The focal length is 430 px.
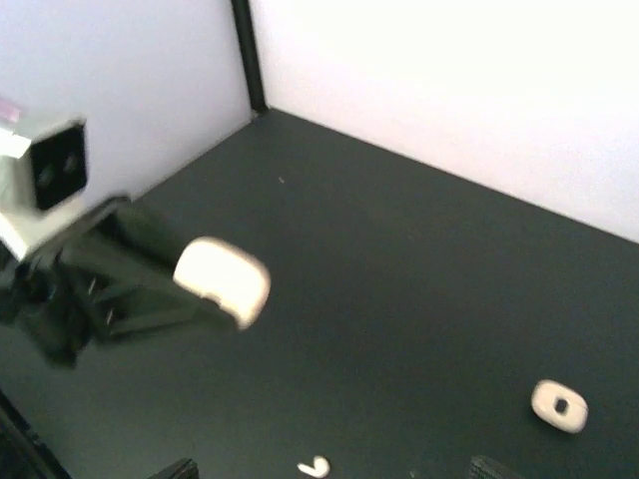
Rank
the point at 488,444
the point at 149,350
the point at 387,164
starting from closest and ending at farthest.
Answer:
the point at 488,444 < the point at 149,350 < the point at 387,164

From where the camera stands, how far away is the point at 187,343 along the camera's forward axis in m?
0.579

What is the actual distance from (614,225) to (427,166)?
1.034 feet

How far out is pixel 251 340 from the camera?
0.576m

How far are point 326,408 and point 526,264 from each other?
1.186 ft

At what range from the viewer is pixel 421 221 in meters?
0.708

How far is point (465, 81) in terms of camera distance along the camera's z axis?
676 mm

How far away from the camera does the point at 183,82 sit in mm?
839

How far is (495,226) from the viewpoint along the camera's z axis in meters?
0.692

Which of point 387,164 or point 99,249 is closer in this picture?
point 99,249

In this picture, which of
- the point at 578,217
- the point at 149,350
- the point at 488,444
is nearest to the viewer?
the point at 488,444

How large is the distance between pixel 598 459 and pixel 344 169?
57.3cm

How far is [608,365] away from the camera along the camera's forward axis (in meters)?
0.522

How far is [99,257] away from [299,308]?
402mm

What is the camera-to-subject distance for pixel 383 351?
553 millimetres

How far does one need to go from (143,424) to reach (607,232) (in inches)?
28.22

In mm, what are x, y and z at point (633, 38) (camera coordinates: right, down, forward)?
(377, -242, 512)

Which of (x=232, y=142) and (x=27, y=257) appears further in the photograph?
(x=232, y=142)

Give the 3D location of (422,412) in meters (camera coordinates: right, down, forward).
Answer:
(0.120, 0.200, 0.497)

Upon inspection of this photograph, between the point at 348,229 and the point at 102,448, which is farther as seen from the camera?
the point at 348,229

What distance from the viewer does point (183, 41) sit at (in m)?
0.803

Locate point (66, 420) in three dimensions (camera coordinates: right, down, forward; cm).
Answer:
(-30.4, 21.8, 51.6)

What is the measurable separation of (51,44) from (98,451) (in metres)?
0.566
